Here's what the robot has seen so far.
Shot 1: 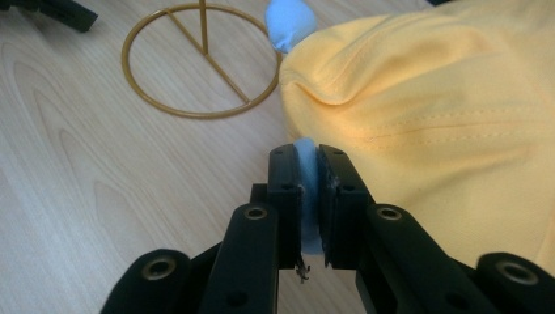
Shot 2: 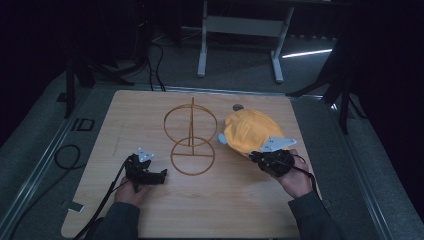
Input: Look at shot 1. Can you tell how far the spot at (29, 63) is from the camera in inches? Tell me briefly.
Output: The camera is 10.2in from the spot at (29, 63).
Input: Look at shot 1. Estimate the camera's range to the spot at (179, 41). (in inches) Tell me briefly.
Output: The depth is 11.8in.
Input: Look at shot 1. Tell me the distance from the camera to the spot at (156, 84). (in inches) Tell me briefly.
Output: Maybe 10.6in.
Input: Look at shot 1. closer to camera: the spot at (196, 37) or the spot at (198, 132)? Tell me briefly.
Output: Looks like the spot at (198, 132).
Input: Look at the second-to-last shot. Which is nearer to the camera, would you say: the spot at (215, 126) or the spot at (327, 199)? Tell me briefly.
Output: the spot at (327, 199)
